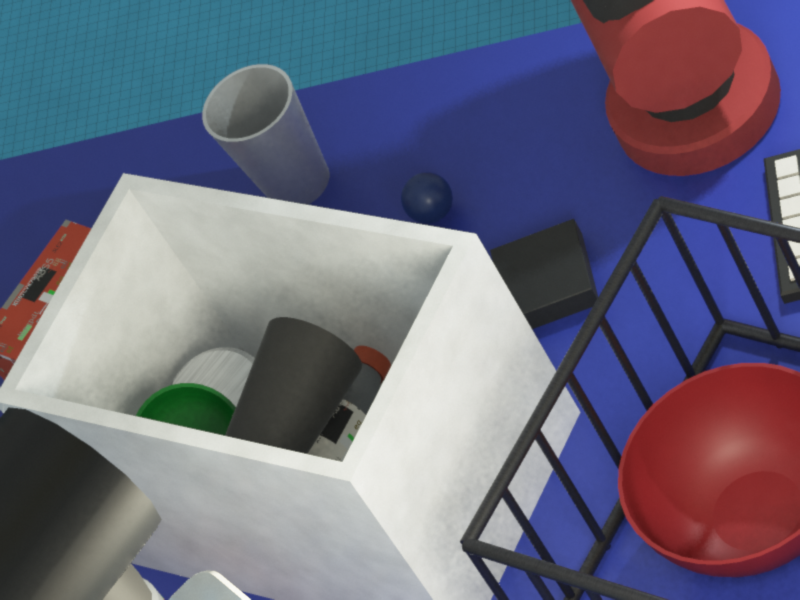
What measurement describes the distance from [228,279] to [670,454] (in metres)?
0.362

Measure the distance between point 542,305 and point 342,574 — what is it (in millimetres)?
275

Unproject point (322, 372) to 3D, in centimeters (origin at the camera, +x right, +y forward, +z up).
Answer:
(-5.4, 223.2, -5.0)

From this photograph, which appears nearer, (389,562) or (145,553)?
(389,562)

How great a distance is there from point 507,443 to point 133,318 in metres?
0.298

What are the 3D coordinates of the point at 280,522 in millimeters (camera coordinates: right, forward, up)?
(-81, 2186, -152)

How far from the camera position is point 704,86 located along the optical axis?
2.349m

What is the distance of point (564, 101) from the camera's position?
2.500 meters

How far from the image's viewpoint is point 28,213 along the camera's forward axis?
104.24 inches

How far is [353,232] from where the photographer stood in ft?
7.231

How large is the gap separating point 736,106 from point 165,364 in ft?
1.526

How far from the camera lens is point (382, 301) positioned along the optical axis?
2276 millimetres

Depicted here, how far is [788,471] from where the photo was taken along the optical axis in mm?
2214

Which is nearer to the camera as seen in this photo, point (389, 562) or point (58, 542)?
point (58, 542)

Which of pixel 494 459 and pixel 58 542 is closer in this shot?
pixel 58 542

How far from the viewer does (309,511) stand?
2.146 metres

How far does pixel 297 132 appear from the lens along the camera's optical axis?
2.480 metres
